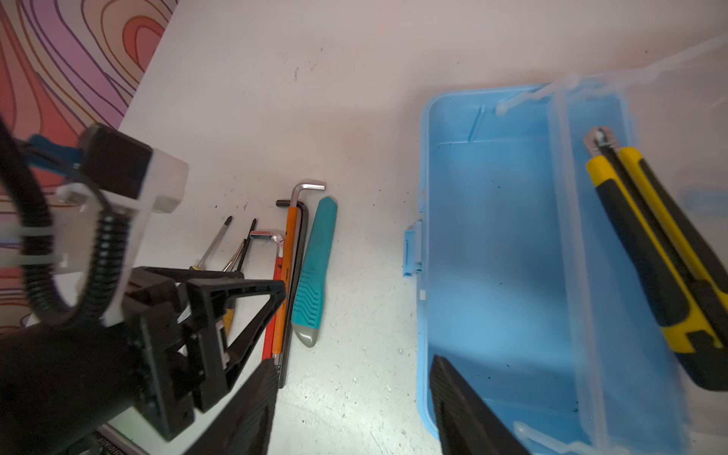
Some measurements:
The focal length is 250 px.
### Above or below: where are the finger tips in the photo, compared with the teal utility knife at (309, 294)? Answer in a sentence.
In the photo, the finger tips are below the teal utility knife at (309, 294).

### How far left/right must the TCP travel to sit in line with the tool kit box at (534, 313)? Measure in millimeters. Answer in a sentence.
The left-right offset of the tool kit box at (534, 313) with respect to the end effector is 178 millimeters to the right.

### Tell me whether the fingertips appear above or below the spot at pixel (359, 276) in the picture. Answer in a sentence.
The fingertips appear below the spot at pixel (359, 276) in the picture.

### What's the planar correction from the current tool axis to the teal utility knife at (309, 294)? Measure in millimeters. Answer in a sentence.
The sideways and vertical offset from the gripper's axis to the teal utility knife at (309, 294) is 42 millimeters to the left and 103 millimeters down.

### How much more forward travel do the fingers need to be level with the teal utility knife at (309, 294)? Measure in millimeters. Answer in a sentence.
The gripper's remaining advance to be level with the teal utility knife at (309, 294) is 160 millimeters.

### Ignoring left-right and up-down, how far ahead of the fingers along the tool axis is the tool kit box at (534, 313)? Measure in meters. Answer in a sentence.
The axial distance from the jaws to the tool kit box at (534, 313) is 0.117 meters.

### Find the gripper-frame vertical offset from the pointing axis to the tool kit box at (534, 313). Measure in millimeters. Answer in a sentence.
The gripper's vertical error to the tool kit box at (534, 313), expressed in its own frame, is 90 millimeters down.

